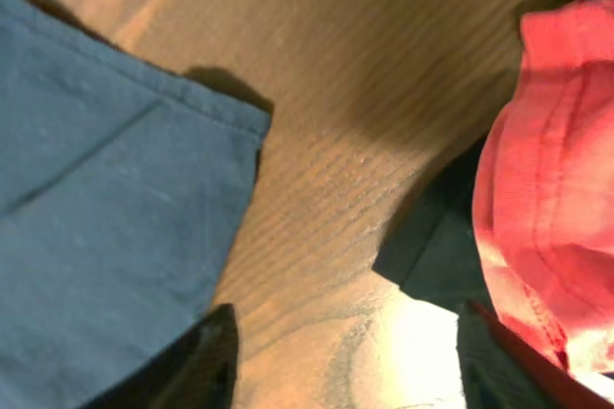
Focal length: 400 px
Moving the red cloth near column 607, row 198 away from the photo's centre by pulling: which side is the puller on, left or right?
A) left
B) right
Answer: B)
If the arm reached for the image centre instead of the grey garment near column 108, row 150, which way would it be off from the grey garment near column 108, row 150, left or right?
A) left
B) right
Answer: B)
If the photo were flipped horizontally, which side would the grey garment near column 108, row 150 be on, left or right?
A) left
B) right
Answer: B)
